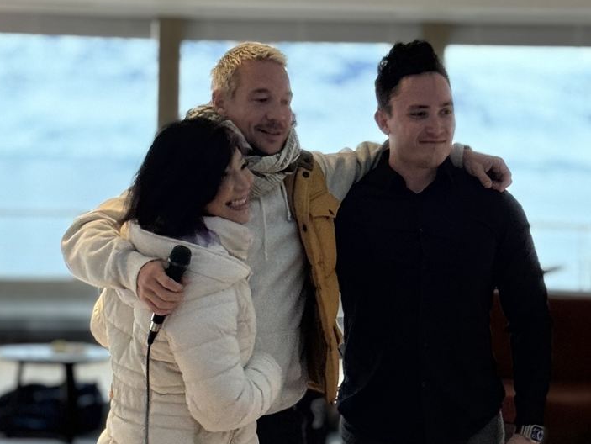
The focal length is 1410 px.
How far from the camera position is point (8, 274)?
27.0 feet

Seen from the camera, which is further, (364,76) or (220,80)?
(364,76)

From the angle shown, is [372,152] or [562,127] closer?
[372,152]

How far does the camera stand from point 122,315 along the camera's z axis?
8.88ft

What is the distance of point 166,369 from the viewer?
264 centimetres

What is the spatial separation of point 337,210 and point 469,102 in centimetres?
512

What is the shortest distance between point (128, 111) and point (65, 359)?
1511mm

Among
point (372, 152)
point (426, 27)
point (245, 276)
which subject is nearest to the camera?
point (245, 276)

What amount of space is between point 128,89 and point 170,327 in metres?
5.52

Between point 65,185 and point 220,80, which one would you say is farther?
point 65,185

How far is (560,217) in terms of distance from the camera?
806 centimetres

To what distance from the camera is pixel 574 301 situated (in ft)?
24.0

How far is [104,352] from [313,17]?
2137 millimetres

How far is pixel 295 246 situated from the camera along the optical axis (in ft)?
9.46

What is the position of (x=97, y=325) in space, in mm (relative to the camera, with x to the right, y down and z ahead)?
(-397, 207, 2836)

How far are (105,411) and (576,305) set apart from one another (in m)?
2.60

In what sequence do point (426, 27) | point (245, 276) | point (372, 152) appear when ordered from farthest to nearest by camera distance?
point (426, 27) → point (372, 152) → point (245, 276)

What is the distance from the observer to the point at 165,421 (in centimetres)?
266

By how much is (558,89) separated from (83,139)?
2721 millimetres

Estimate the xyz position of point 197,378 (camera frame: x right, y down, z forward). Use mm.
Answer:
(-177, 284, 2556)

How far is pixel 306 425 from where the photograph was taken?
4492 mm

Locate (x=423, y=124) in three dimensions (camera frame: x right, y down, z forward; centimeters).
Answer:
(27, -20, 292)

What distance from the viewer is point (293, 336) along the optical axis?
289cm
